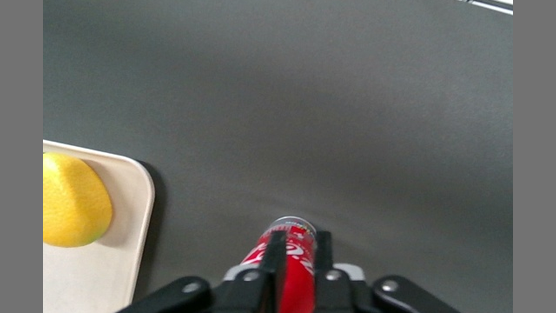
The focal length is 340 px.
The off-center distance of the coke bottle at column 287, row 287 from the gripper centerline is 0.4 cm to the left.
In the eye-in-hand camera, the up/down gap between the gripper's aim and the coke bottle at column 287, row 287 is 1.7 cm down.
